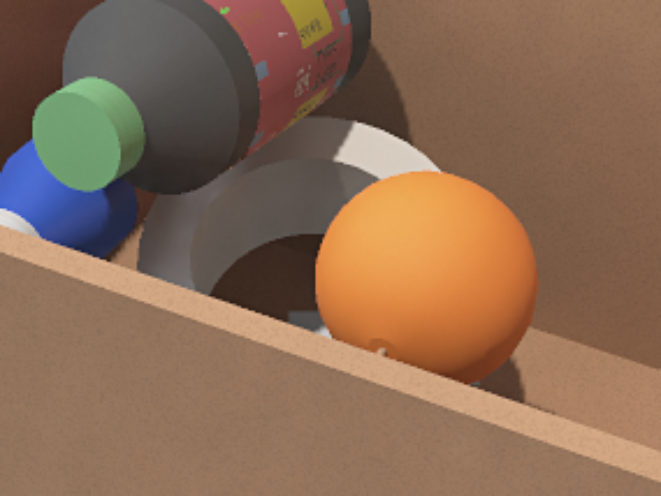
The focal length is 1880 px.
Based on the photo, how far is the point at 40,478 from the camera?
1.913ft

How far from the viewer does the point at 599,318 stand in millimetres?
706

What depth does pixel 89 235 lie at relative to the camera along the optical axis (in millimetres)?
595

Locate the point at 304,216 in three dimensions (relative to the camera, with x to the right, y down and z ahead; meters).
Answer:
(-0.009, -0.011, 0.662)

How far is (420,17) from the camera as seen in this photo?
651 mm

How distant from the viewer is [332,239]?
21.79 inches

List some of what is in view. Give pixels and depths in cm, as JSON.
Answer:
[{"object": "bottle", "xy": [205, 63], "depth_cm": 55.0}]

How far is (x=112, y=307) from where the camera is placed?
509mm

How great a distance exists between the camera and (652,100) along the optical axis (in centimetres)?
62.9

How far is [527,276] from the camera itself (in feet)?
1.80
